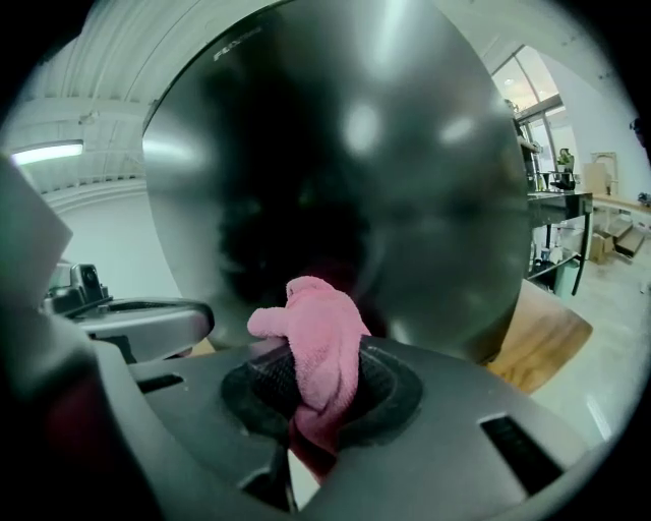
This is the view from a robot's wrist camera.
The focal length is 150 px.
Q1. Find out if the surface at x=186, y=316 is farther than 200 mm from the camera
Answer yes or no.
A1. no

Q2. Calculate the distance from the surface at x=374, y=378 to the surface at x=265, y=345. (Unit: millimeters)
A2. 67

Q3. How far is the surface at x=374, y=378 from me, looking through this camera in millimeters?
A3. 73

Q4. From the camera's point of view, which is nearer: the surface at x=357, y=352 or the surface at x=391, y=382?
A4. surface at x=391, y=382

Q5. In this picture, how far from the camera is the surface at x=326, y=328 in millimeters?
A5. 83

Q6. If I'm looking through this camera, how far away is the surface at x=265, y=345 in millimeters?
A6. 80

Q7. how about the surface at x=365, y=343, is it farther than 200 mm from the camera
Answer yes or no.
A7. no

